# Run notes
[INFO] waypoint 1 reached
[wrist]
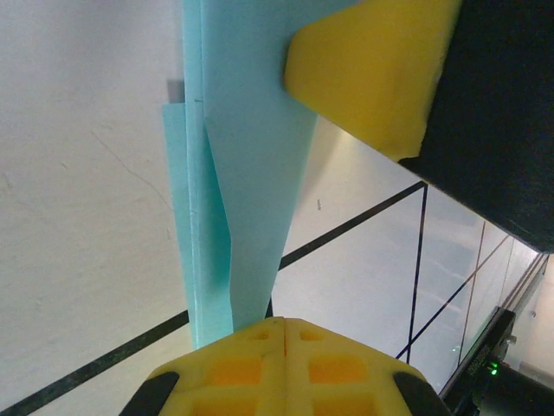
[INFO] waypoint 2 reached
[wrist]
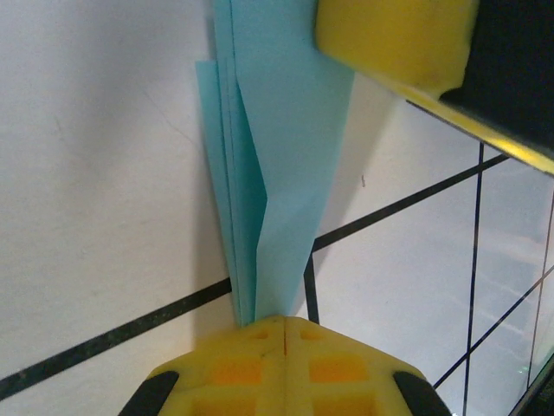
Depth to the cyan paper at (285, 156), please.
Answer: Maybe 3.4 inches.
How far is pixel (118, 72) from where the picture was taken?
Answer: The depth is 2.4 inches.
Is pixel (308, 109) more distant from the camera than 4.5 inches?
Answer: No.
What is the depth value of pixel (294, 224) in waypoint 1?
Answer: Its depth is about 4.1 inches.
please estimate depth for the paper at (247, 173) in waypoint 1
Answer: Roughly 3.4 inches from the viewpoint.
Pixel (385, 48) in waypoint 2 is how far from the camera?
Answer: Depth: 2.6 inches.
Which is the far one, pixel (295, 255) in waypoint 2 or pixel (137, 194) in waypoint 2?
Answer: The farther one is pixel (295, 255) in waypoint 2.
